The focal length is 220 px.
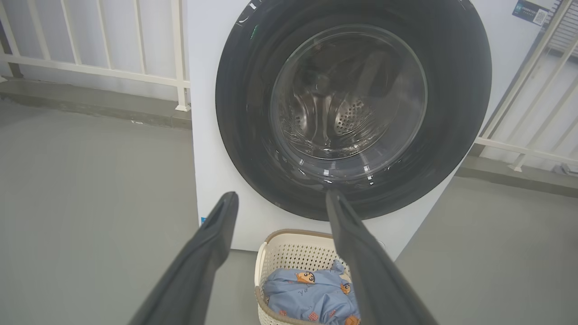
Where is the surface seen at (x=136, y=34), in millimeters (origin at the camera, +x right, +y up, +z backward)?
(-691, 555, -984)

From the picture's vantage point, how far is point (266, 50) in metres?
0.356

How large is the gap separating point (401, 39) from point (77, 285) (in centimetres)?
83.0

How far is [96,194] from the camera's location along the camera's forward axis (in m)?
0.719

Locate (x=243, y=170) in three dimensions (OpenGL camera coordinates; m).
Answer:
(-0.092, -0.027, -0.450)

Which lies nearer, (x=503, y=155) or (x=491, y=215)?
(x=491, y=215)

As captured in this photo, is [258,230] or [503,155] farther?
[503,155]

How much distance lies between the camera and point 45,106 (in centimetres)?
112.8

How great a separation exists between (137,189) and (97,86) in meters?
0.839

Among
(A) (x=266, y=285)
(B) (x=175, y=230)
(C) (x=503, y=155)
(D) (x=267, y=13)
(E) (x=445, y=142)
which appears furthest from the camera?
(C) (x=503, y=155)

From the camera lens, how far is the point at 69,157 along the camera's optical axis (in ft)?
2.745

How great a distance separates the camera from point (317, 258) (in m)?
0.607

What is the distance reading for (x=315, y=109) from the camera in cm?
47.2

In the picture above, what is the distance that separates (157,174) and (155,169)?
29 mm

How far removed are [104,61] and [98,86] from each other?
8.67 inches

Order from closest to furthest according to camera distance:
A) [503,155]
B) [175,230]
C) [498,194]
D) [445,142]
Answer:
[445,142]
[175,230]
[498,194]
[503,155]

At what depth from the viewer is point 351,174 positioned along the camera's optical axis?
1.642 feet

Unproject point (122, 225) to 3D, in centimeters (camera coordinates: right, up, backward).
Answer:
(-48.6, -20.0, -63.9)

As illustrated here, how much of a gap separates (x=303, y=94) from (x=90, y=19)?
1.159 metres

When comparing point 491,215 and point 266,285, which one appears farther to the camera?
point 491,215

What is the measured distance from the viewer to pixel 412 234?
602 millimetres

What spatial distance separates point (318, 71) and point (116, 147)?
0.981 meters

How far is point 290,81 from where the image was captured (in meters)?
0.417
